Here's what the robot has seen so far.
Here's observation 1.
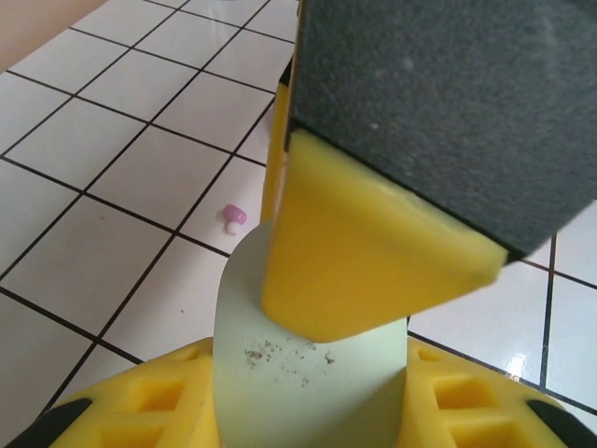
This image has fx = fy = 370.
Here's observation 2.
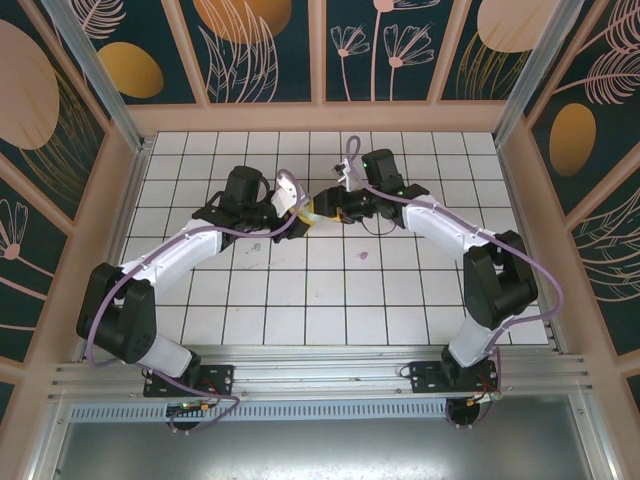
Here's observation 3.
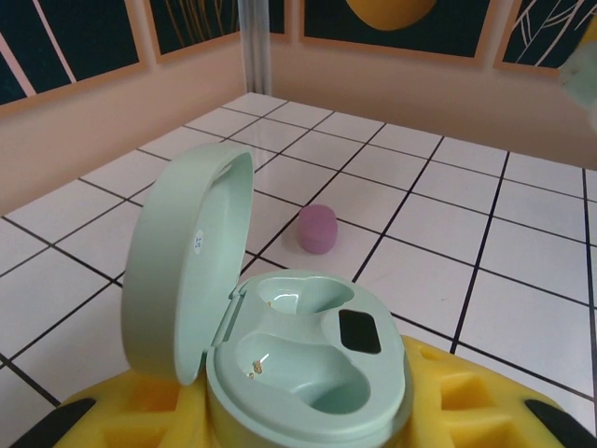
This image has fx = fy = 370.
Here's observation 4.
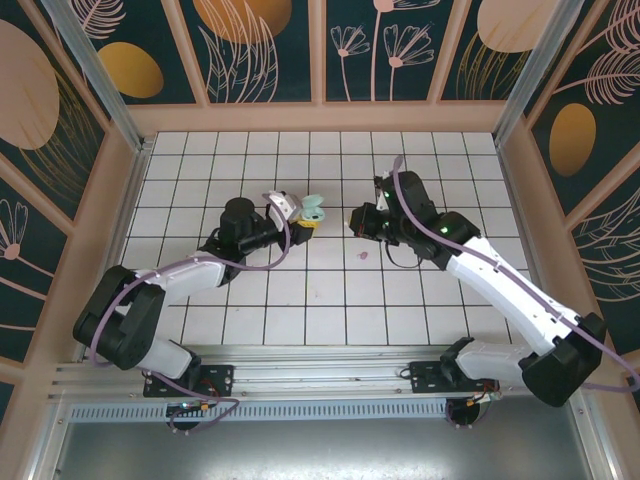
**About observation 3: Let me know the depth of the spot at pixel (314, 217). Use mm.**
394 millimeters

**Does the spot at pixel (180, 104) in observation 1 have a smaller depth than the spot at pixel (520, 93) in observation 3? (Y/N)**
Y

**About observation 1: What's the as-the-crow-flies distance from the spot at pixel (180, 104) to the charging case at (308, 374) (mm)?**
387 millimeters

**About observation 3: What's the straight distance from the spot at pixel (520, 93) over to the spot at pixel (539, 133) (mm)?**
73 millimeters

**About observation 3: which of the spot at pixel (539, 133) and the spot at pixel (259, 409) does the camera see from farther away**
the spot at pixel (539, 133)

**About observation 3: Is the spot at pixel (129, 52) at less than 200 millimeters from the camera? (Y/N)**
N

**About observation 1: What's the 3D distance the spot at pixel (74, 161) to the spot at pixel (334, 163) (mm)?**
382 millimeters

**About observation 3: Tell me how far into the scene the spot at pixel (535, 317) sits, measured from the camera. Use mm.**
324 millimeters

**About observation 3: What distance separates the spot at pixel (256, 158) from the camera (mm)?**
546 millimeters

